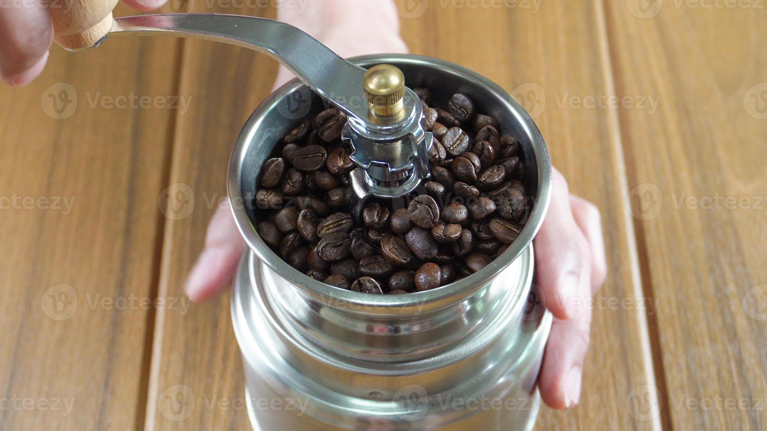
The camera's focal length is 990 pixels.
Euclidean distance the brass adjustment nut at pixel (x=384, y=90) to the pile of coffee beans at pixel (x=404, y=223): 4.5 centimetres.
Euclidean distance the spot at pixel (x=441, y=202) to the spot at pixel (x=316, y=234): 3.7 centimetres.
Euclidean distance the spot at pixel (x=489, y=329) to the spot at pixel (x=171, y=251): 15.7 centimetres.
foreground pick, the spot at pixel (x=489, y=329) vs the brass adjustment nut at pixel (x=384, y=90): The brass adjustment nut at pixel (x=384, y=90).
deeper of the pile of coffee beans and the spot at pixel (x=171, y=251): The spot at pixel (x=171, y=251).
viewer distance to the spot at pixel (x=441, y=202): 28.1 centimetres.
